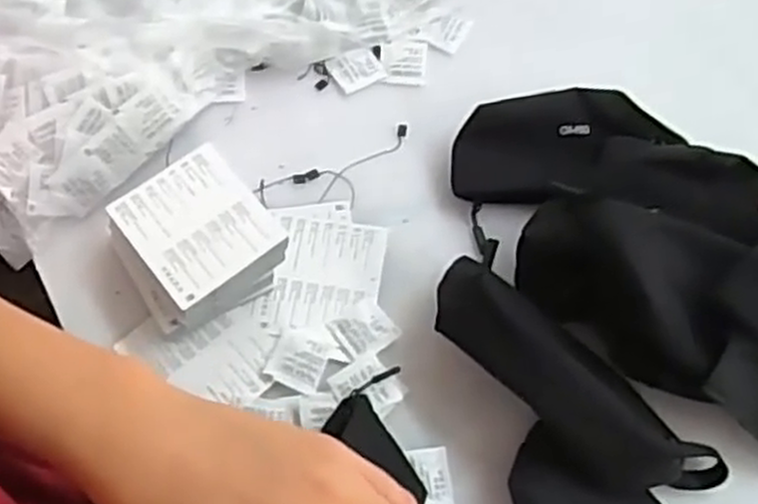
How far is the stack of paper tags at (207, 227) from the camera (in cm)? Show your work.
Opposite edges: (133, 282), (261, 202)
Actual size ≈ 11.0 cm
Apparent size = √((261 − 133)² + (282 − 202)²) = 151 px
Focal length ≈ 790 px
Depth = focal length × actual size / apparent size = 790 × 11.0 / 151 = 57.5 cm
